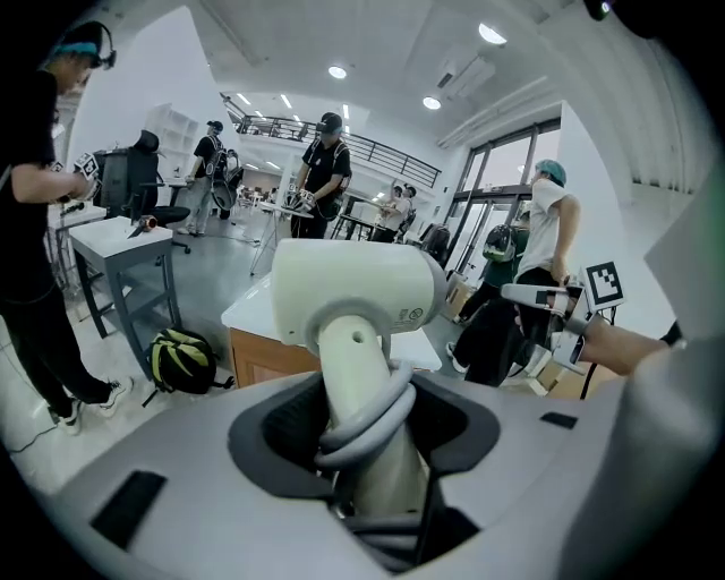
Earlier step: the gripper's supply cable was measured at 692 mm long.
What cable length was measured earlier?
The cable was measured at 692 mm.
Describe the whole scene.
Several people wearing headgear stand and work at small tables in a bright, white-walled room with a railed upper level. A pale cylindrical device with grey cable wrapped around its stem fills the foreground. Bags, a black office chair and cardboard boxes are around the room.
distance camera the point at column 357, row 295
approx. 0.3ft
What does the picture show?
A fisheye view past a pale device with a coiled grey cable shows people working at tables in a large, bright indoor space.
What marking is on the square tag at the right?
A black and white fiducial pattern
